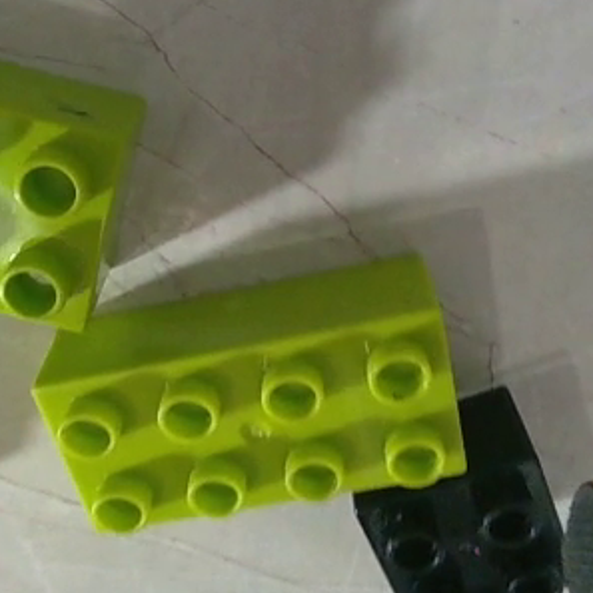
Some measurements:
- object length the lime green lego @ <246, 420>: 61 millimetres.
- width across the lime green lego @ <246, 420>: 35 millimetres.
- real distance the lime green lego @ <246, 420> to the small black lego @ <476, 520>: 42 millimetres.
